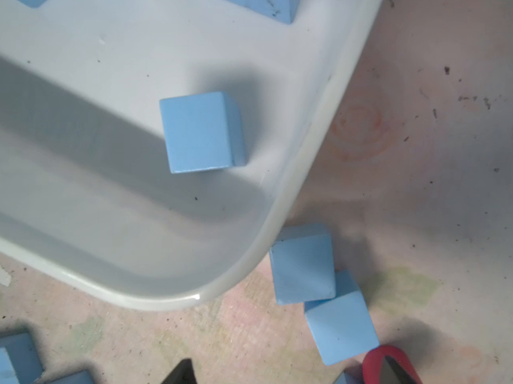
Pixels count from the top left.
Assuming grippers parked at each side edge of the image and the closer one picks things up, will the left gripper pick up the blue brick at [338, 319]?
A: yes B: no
B
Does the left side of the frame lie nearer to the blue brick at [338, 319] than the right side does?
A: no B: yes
A
